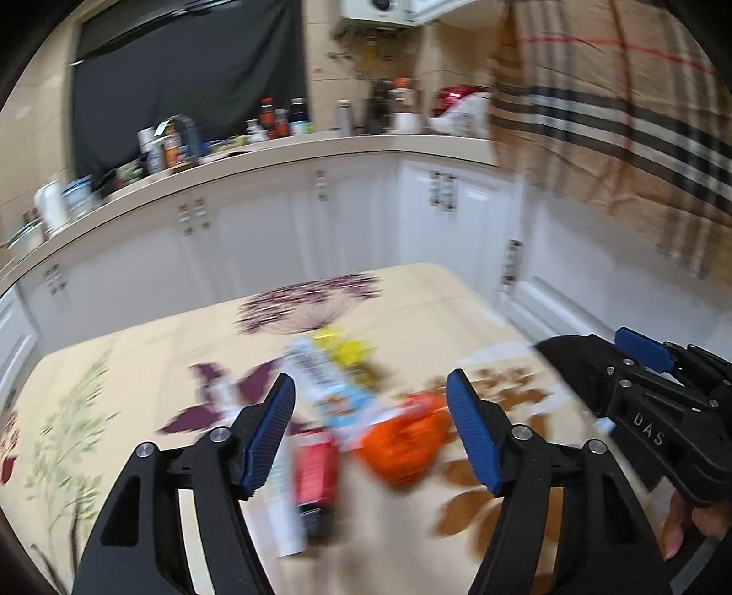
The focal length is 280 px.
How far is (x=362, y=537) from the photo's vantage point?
0.122m

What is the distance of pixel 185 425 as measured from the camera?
0.599ft

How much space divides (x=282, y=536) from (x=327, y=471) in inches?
1.96

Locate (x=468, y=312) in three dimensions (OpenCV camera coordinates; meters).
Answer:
(0.104, 0.006, 0.284)

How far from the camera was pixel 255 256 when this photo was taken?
986mm

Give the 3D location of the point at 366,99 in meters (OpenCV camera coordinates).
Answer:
(-0.019, -1.048, 1.133)

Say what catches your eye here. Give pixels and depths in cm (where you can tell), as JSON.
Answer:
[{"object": "white-and-blue wrapper", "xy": [330, 389], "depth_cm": 19.1}, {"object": "counter", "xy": [274, 151], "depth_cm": 79.3}, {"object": "red packet", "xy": [316, 476], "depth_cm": 14.0}, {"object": "orange wrapper", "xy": [405, 446], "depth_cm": 13.8}, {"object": "striped beige cloth", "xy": [617, 114]}, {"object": "floral tablecloth", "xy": [137, 366], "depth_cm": 23.8}]

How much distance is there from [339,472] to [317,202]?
0.968 m

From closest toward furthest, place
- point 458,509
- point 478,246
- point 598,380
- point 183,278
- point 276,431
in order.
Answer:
point 276,431
point 458,509
point 598,380
point 478,246
point 183,278

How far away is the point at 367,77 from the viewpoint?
1.146 m

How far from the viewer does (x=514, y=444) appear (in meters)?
0.068

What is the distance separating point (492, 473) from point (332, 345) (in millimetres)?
183

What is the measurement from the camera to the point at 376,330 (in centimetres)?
27.3

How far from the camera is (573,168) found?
0.337 meters

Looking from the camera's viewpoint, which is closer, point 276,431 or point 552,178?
point 276,431

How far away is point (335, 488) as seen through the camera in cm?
14.9

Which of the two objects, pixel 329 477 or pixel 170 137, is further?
pixel 170 137

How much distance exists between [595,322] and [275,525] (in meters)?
0.602
